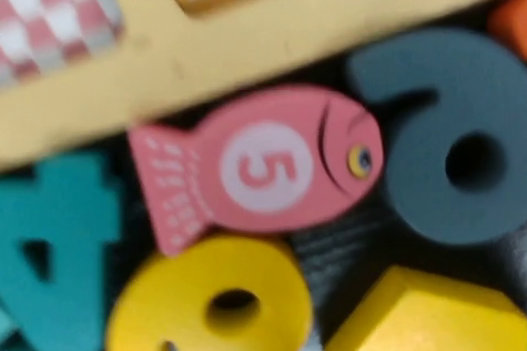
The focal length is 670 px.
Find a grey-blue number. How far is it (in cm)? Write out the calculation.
Location: (457, 134)
Endpoints: (429, 28), (493, 239)
Span in the image = sqrt((493 - 429)**2 + (239 - 28)**2) = 220 px
True span ~ 3.7 cm
Distance from the camera = focal length * true span / span in the image = 670 * 3.7 / 220 = 11.3 cm
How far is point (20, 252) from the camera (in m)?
0.12
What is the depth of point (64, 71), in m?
0.11
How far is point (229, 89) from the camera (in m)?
0.11
